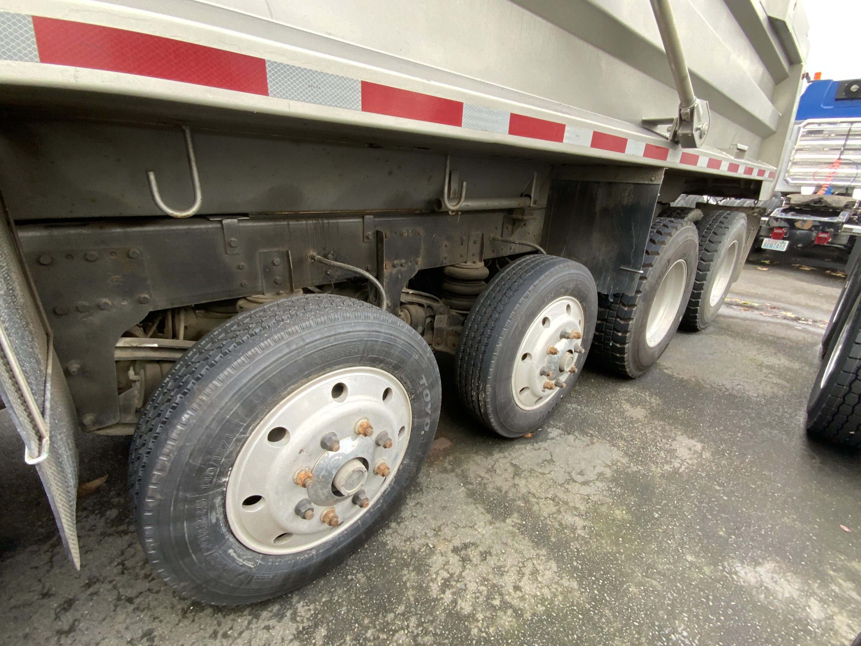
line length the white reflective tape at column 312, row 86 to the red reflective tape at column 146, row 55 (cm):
21.1
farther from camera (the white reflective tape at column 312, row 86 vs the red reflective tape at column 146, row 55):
white reflective tape
